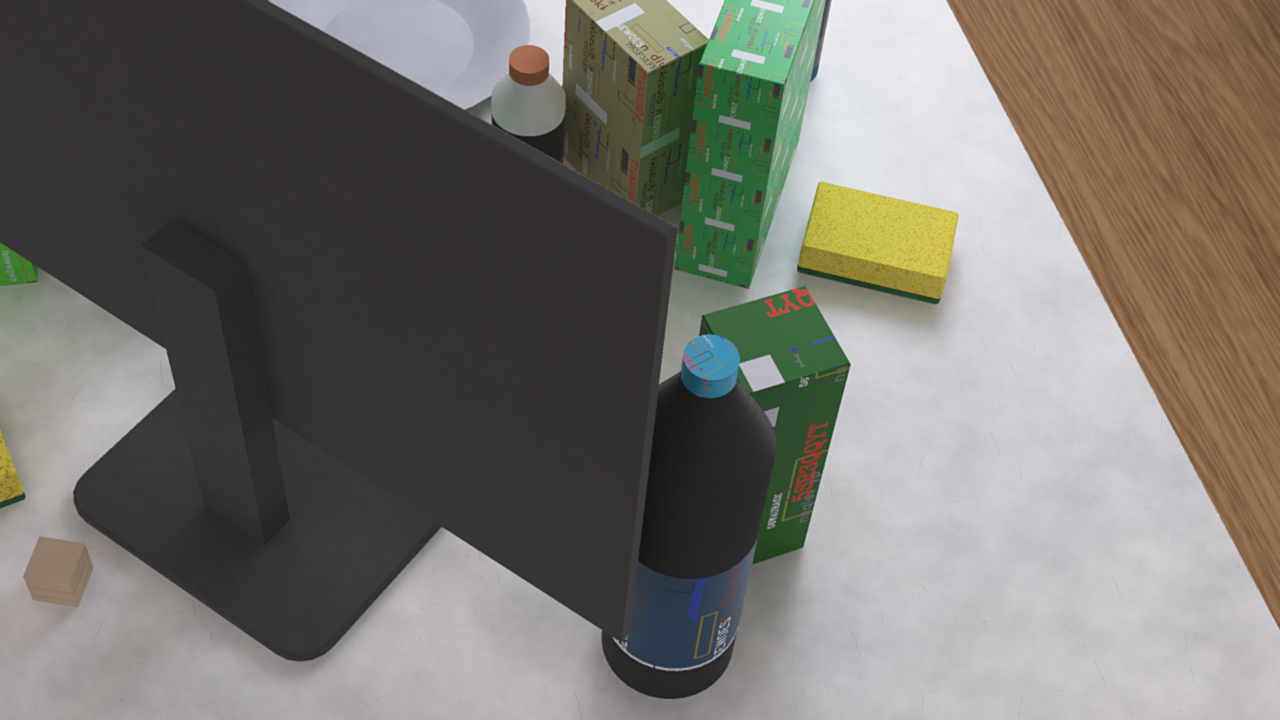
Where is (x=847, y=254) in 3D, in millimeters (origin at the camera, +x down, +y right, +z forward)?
(-80, 157, 1373)

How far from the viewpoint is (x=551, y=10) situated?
155.9 cm

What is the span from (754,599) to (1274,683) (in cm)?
35.1

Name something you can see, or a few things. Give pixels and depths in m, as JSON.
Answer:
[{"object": "box", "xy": [744, 133], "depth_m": 1.258}, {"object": "bottle", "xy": [696, 526], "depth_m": 1.006}]

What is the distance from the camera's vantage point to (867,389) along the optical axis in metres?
1.336

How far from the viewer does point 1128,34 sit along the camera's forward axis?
289.9 cm

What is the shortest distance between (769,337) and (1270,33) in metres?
2.122

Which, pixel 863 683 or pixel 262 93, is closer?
pixel 262 93

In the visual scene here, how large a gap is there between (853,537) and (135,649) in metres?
0.487

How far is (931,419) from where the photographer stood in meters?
1.323

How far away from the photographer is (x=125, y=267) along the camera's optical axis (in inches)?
43.86

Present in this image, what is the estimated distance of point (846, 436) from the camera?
131.0cm

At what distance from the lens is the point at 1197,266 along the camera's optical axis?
102.79 inches

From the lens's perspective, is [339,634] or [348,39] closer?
[339,634]

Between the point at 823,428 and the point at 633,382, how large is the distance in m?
0.296

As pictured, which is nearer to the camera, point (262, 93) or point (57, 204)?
point (262, 93)

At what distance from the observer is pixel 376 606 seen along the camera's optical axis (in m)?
1.203

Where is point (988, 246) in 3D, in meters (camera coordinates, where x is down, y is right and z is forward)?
(-0.089, 0.275, 1.428)
